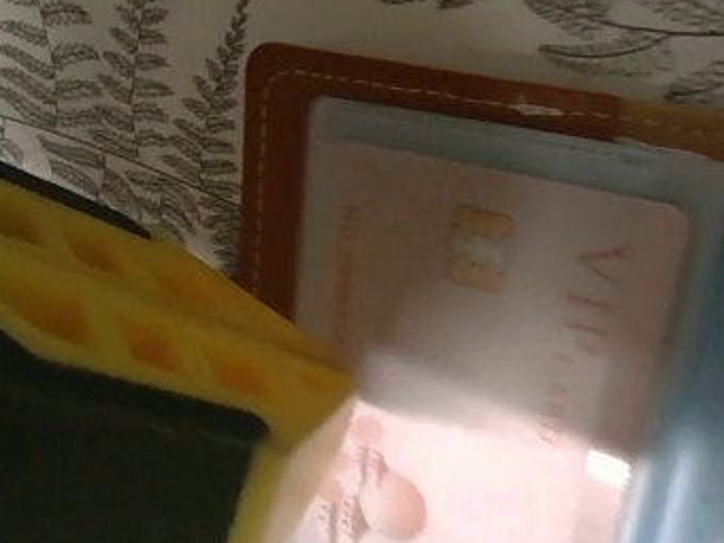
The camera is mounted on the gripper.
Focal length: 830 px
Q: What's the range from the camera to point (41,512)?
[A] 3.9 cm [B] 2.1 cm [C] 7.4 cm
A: [C]
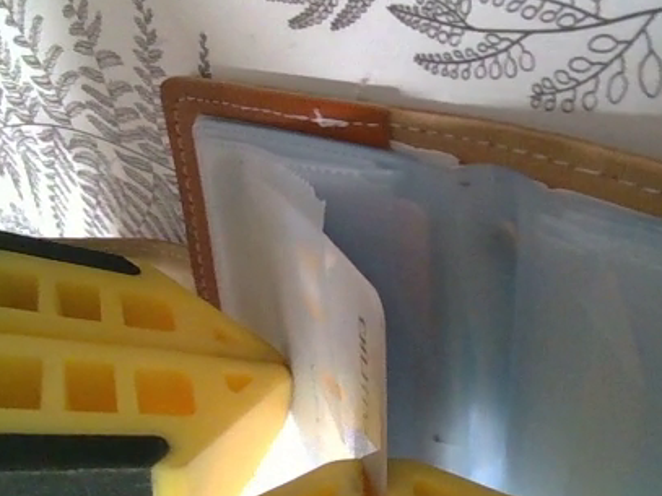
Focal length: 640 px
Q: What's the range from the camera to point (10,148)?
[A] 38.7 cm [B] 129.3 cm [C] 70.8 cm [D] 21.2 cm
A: [D]
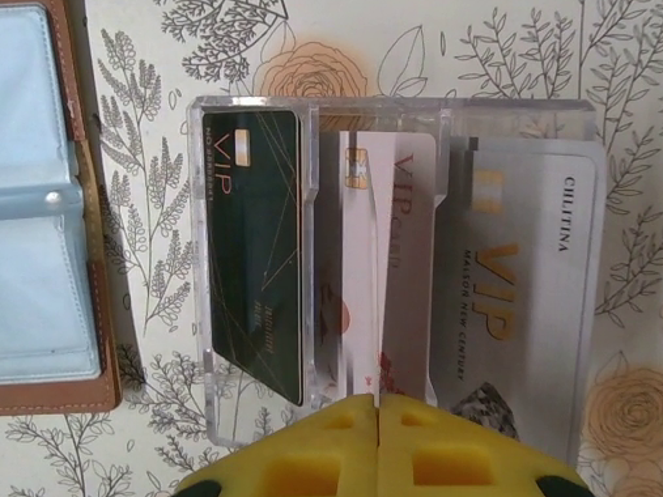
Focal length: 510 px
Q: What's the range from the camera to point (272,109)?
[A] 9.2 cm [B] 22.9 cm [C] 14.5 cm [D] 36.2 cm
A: [C]
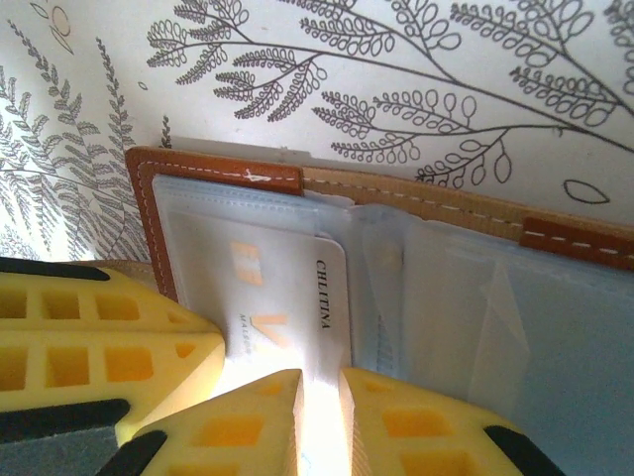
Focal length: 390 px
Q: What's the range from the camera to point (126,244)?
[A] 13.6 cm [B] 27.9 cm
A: [A]
